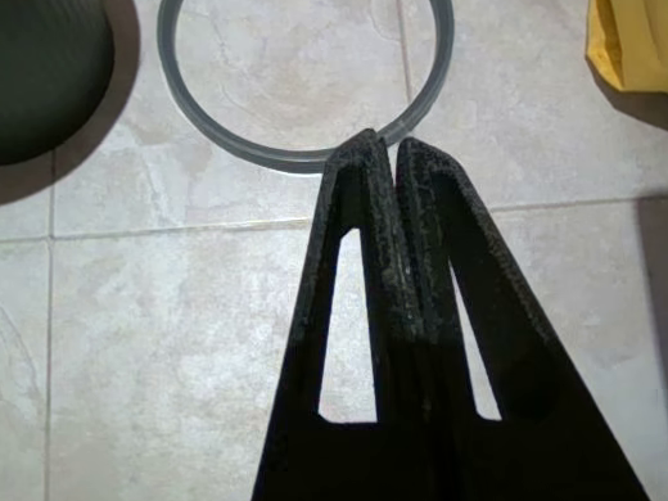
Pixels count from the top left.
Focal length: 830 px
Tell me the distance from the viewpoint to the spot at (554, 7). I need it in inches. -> 28.5
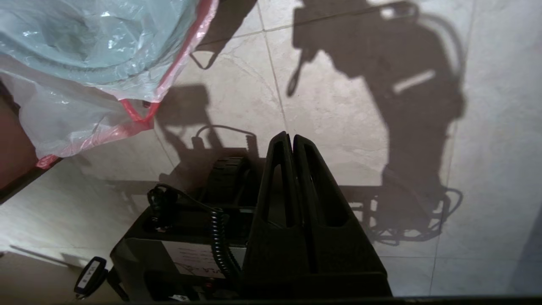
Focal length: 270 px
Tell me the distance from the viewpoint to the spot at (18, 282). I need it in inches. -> 41.2
